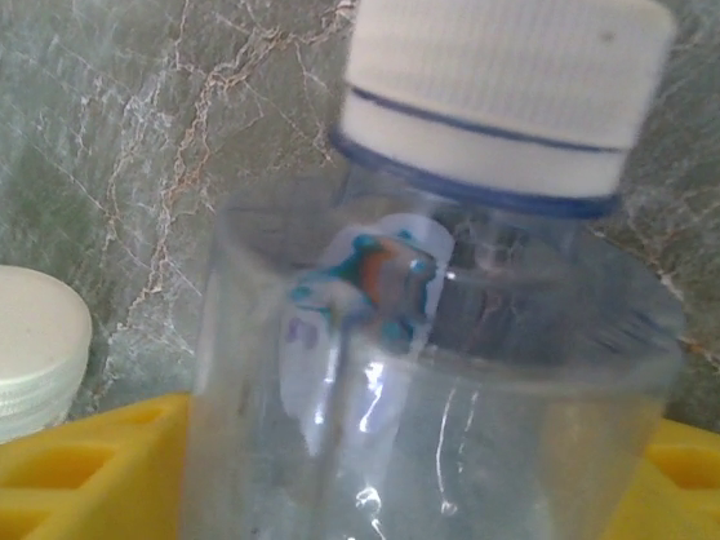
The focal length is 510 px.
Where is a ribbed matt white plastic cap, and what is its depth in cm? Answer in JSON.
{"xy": [501, 62], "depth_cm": 7.1}
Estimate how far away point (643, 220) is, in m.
0.077
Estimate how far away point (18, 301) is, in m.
0.118
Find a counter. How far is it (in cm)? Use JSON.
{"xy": [152, 75], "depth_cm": 11.4}
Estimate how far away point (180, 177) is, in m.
0.118
